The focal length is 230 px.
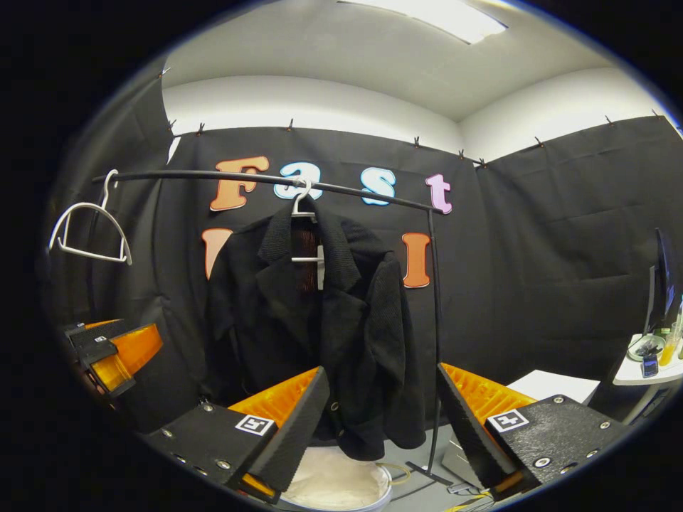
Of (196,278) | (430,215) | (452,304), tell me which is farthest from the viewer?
(452,304)

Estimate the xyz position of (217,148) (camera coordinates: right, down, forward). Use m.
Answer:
(-0.753, -0.696, 1.045)

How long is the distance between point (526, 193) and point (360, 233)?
1.395 m

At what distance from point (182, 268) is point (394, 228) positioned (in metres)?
1.140

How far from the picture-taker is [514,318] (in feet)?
3.624

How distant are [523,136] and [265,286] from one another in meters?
2.512

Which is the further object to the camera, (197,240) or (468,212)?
(468,212)

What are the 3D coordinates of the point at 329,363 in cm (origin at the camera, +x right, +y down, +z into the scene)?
(-2.9, 22.0, 37.1)

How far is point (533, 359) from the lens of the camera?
0.906 metres

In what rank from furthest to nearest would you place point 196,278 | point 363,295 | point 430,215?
point 196,278, point 430,215, point 363,295

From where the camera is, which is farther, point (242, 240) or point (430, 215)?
point (430, 215)

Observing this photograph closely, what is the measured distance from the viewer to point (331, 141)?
1.192m

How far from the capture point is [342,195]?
116.4 centimetres

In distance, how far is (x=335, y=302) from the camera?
406 mm

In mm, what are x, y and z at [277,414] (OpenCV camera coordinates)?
(-40, 97, 93)

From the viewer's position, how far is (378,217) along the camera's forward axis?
119.7cm

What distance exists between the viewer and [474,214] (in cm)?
135.3

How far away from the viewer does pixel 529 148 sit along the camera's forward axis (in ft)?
3.360

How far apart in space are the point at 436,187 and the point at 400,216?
375 mm

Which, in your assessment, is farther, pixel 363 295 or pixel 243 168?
pixel 243 168

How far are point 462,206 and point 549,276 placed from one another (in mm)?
784

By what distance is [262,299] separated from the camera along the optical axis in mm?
438

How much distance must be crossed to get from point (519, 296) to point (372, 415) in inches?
51.12
